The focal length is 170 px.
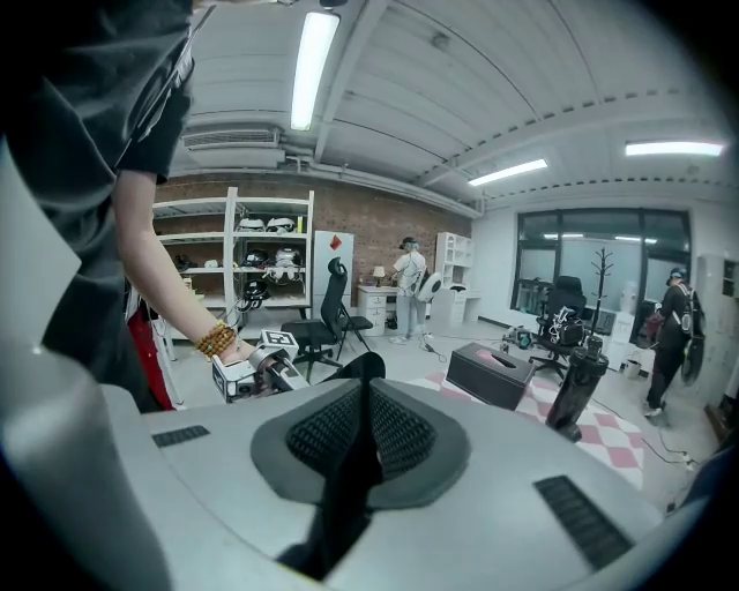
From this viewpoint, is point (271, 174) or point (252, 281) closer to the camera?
point (252, 281)

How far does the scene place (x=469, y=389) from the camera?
39.0 cm

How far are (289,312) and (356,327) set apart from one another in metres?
1.08

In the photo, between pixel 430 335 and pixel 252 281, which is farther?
pixel 430 335

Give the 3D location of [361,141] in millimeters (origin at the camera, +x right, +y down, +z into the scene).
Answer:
(-71, -2207, 2055)

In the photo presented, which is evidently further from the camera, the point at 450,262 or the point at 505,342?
the point at 450,262

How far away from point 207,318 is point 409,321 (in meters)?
2.61

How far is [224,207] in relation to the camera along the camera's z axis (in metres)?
1.81

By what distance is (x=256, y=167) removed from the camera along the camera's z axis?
2142 millimetres

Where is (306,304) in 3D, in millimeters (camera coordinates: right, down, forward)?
(-769, 134, 2154)

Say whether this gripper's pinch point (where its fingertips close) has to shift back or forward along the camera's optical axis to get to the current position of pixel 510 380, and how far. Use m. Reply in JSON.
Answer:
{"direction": "forward", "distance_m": 0.194}

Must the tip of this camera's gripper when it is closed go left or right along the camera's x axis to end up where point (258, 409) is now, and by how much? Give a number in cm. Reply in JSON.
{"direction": "left", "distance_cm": 3.8}

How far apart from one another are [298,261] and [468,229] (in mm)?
4107

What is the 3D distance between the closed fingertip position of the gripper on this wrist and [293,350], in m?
0.25

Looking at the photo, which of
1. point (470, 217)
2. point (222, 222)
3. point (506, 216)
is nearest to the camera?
point (222, 222)

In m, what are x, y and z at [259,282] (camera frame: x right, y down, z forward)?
(-1.433, -0.152, 2.109)

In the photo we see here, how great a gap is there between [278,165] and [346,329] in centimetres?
270.9

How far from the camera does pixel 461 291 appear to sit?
10.636 ft

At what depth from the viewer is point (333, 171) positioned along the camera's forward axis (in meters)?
2.39

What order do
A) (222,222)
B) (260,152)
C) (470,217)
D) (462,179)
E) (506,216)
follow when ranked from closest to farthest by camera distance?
(260,152) < (222,222) < (462,179) < (506,216) < (470,217)

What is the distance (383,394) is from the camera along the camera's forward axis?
0.292 feet

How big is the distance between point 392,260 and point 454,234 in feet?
5.12

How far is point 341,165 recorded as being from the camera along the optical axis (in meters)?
2.64

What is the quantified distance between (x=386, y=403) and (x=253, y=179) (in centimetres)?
346.6

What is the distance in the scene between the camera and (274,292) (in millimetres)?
2196

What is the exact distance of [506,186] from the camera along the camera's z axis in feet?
8.56

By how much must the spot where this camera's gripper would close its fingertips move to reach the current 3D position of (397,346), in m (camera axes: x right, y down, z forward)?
(0.449, 0.712, 2.319)
